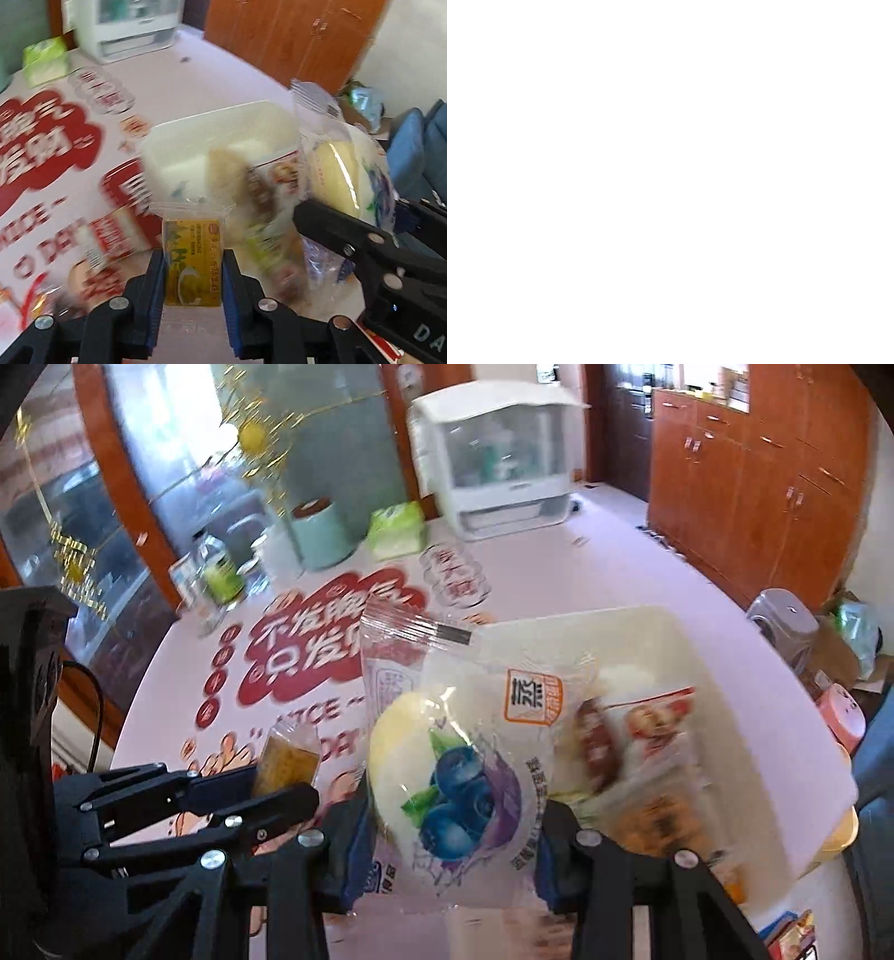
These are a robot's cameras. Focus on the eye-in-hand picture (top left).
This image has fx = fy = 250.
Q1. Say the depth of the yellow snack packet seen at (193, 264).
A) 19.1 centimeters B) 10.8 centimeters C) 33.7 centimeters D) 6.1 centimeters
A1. B)

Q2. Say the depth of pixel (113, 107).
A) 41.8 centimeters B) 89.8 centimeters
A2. A)

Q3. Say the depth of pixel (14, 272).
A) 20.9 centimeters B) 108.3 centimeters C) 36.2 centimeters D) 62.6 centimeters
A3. A)

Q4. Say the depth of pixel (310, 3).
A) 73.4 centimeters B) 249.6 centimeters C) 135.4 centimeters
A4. C)

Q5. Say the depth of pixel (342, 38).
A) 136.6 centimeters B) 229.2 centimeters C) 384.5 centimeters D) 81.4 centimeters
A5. A)

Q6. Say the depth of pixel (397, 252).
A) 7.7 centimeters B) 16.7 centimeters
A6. A)

